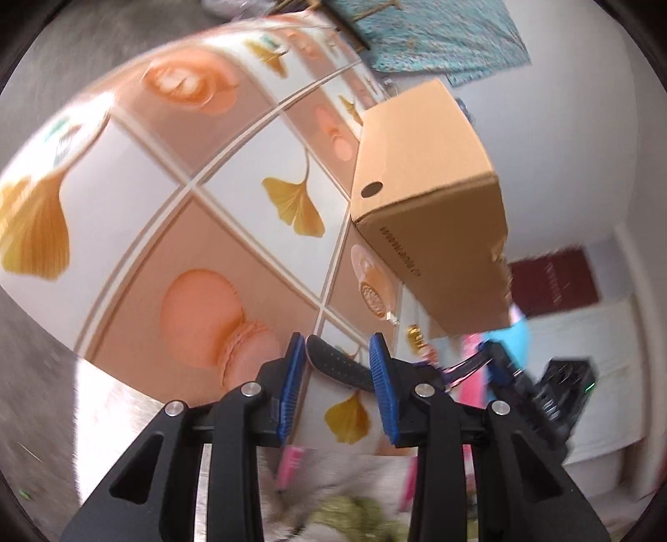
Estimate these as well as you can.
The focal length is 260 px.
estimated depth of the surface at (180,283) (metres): 0.080
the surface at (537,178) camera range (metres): 1.684
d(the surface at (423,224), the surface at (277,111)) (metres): 0.133
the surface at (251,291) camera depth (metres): 0.106
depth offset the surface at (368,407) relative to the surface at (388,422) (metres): 0.091
